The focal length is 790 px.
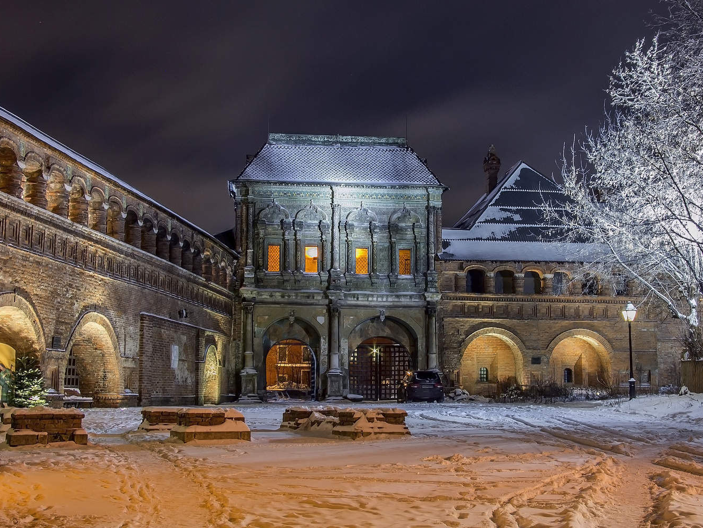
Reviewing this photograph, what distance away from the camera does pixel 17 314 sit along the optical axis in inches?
705

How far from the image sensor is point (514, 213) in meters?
39.1

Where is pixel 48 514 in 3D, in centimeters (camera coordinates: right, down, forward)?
(-244, 201, 634)

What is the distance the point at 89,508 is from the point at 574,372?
34.6 m

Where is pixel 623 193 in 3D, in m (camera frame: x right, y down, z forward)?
(7.26, -1.88, 20.88)

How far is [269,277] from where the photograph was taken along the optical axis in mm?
34844

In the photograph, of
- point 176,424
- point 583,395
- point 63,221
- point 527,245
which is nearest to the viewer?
point 176,424

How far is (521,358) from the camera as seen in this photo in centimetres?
3597

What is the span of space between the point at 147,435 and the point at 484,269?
25125 millimetres

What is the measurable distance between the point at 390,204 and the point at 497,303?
6.76 m

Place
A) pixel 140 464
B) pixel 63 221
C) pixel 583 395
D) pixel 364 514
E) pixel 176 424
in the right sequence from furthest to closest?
pixel 583 395 → pixel 63 221 → pixel 176 424 → pixel 140 464 → pixel 364 514

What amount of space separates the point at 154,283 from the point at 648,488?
19244 millimetres

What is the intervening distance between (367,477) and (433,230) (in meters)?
27.7

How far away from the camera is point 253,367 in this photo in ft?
111

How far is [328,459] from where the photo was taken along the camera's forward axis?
33.8 feet

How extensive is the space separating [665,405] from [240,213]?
20.5 m

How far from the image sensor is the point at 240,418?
12.9m

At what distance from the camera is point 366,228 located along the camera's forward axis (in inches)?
1401

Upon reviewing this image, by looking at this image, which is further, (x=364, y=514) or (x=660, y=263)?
(x=660, y=263)

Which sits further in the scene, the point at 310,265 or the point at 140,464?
the point at 310,265

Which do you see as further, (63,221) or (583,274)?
(583,274)

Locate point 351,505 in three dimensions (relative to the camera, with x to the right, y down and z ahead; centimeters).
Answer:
(0, 214, 695)

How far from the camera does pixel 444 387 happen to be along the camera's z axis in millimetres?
34966
